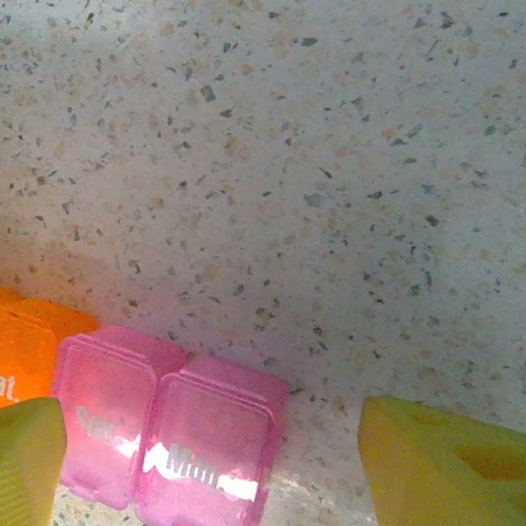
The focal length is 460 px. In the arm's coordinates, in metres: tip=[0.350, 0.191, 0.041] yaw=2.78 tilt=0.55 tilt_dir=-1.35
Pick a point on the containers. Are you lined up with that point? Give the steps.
Containers: at (104, 399)
Where the gripper would land: (213, 417)
Gap right in the image: about -0.026 m
Gap up in the image: about 0.001 m
Image right, in the arm's axes = (cos(yaw), sin(yaw)) = (cos(2.78), sin(2.78)) = (-0.935, 0.354)
Image up, in the arm's axes = (-sin(yaw), cos(yaw)) = (-0.354, -0.935)
Move = gap right * image right + gap up * image up = -0.026 * (-0.935, 0.354) + 0.001 * (-0.354, -0.935) = (0.024, -0.010) m
Target = tip + move = (0.350, 0.191) + (0.024, -0.010) = (0.374, 0.181) m
Length of the move = sqrt(0.024^2 + (-0.010)^2) = 0.026 m
Lined up (within 0.02 m)? 0.026 >= 0.02, so no
